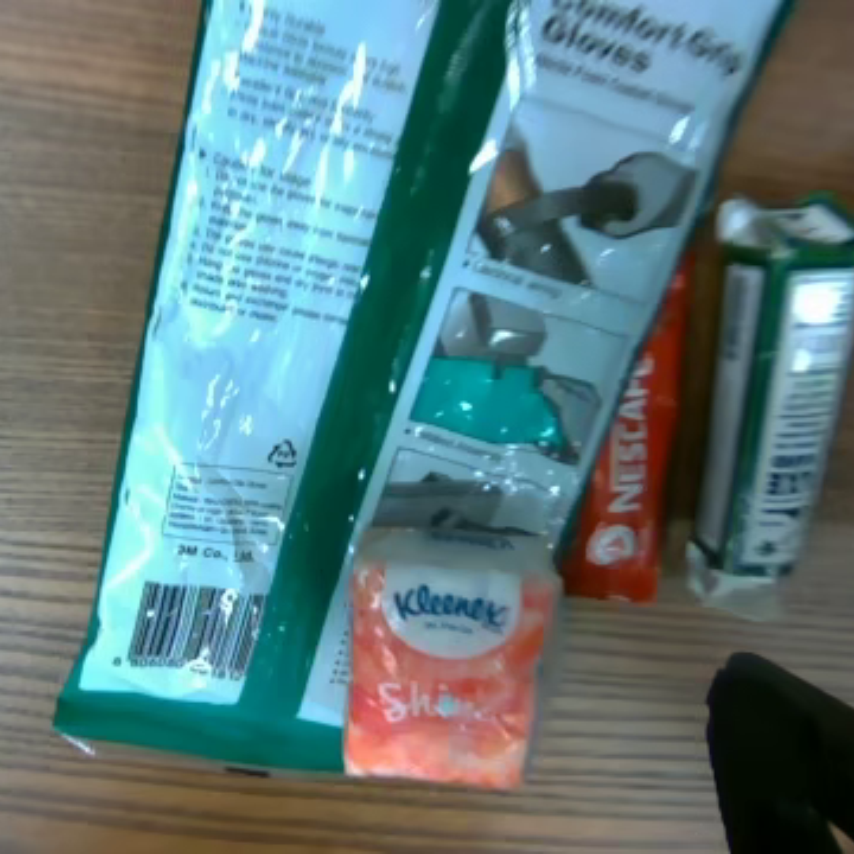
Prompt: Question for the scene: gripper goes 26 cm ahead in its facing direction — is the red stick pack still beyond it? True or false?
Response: False.

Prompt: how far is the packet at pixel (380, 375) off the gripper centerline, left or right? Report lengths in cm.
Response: Right 1.8 cm.

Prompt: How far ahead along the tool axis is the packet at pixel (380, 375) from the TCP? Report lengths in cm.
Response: 12.2 cm.

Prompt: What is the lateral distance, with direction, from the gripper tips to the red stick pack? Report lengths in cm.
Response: Right 9.0 cm.

